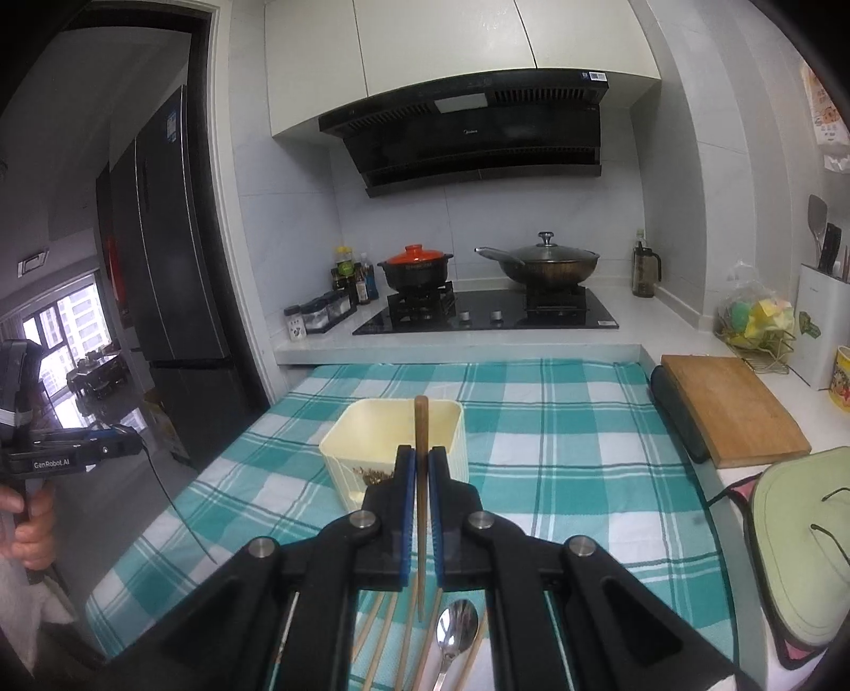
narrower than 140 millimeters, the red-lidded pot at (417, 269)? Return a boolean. false
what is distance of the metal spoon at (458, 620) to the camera The depth is 239 millimeters.
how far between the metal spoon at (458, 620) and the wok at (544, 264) Close to 783 millimeters.
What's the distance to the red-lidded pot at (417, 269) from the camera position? Estimated at 944 millimeters.
